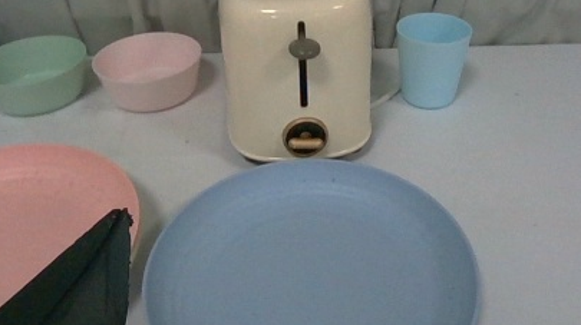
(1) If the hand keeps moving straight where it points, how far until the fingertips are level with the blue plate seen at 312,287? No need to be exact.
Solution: Roughly 20 cm.
